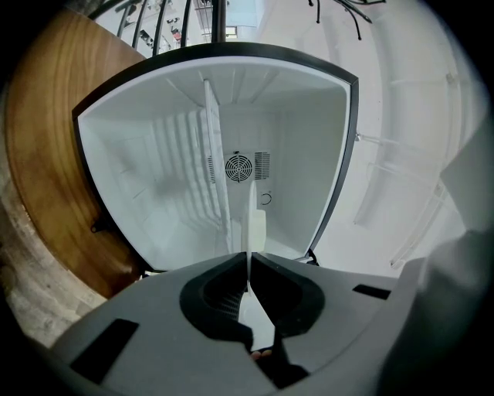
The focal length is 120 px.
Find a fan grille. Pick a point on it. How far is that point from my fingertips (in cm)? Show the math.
Where the fingertips would meet: at (255, 252), depth ~ 11.0 cm
Fan grille: at (239, 165), depth ~ 37.3 cm
Ahead = object depth - fingertip depth = 37.3 - 11.0 = 26.3 cm
Right of the fingertips ~ -3.3 cm
Down from the fingertips ~ -16.0 cm
Total distance = sqrt(ahead**2 + right**2 + down**2) = sqrt(26.3**2 + (-3.3)**2 + (-16.0)**2) = 31.0 cm
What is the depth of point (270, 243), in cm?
37.2
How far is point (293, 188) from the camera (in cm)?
34.2
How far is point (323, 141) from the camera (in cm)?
21.3
